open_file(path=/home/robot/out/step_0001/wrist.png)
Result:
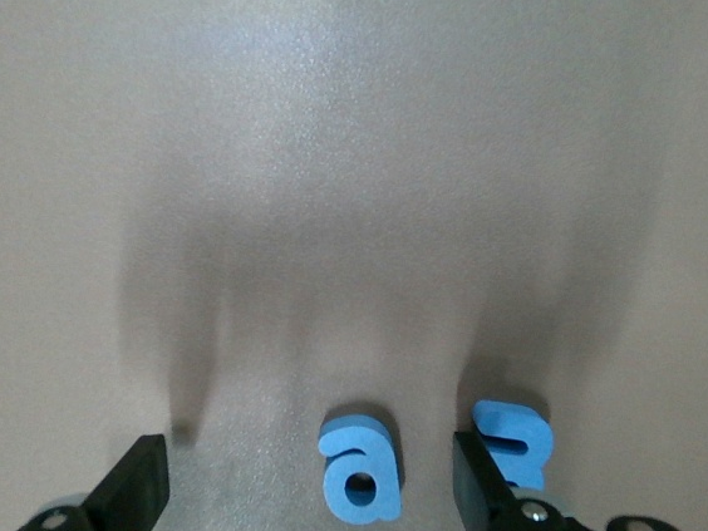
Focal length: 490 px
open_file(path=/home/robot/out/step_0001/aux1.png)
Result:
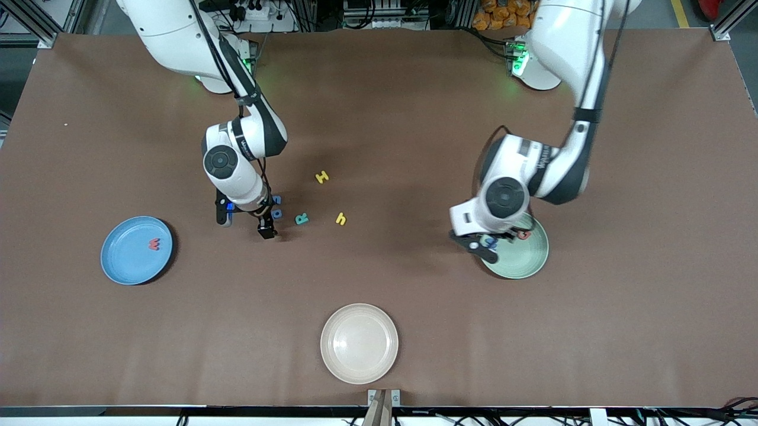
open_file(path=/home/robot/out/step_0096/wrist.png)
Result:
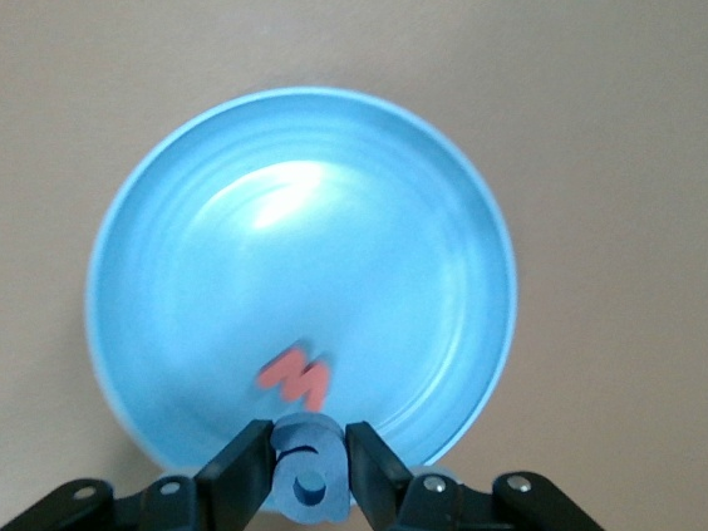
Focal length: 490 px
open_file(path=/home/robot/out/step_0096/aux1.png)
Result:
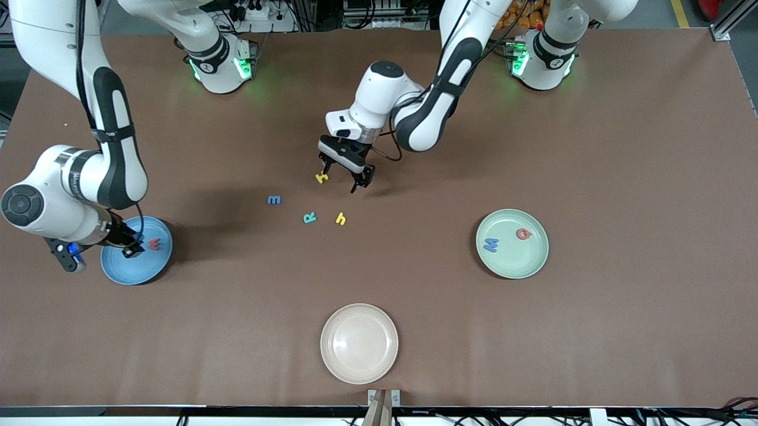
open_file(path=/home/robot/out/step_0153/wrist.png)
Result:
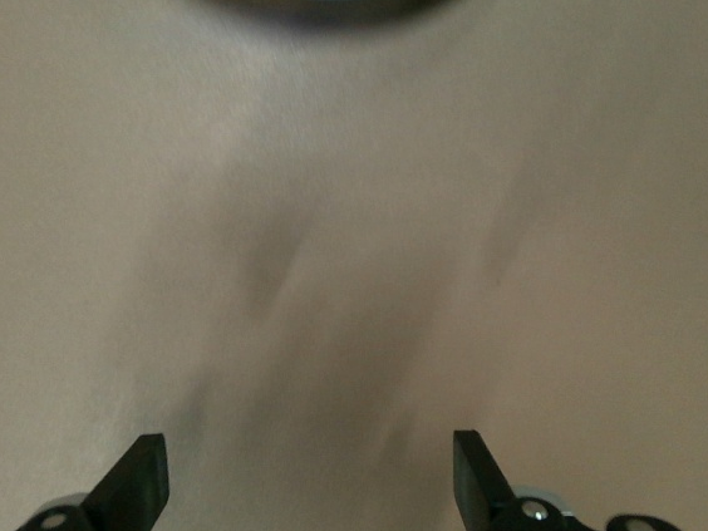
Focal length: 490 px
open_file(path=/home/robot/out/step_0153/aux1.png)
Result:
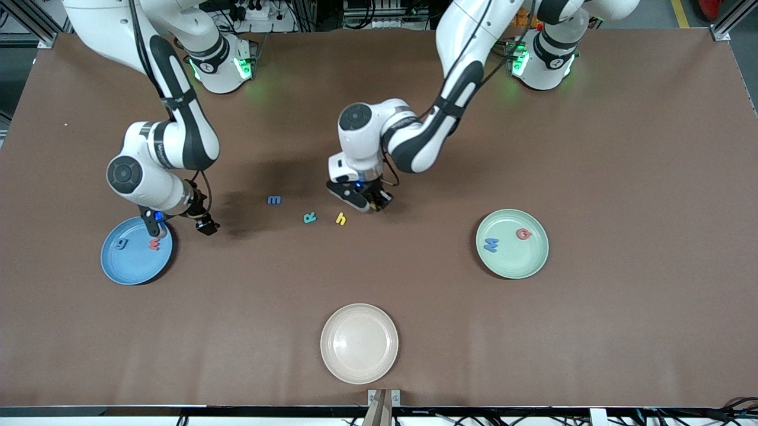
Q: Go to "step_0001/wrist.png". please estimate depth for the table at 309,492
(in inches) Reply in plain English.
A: 6.4 in or so.
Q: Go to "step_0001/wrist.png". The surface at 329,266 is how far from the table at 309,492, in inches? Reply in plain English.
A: About 3.0 in.
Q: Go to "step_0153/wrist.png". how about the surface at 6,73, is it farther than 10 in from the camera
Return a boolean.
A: false
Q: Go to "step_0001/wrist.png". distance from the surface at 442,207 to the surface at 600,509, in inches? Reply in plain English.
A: 4.5 in or so.
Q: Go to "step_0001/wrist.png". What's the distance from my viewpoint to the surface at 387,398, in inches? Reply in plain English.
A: The surface at 387,398 sits about 6.2 in away.
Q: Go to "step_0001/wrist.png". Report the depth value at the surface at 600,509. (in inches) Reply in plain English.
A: 6.4 in.
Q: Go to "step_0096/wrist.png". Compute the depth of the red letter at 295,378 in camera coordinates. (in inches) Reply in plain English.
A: Roughly 9.5 in.
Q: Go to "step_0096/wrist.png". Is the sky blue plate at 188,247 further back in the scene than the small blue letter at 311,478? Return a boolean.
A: true
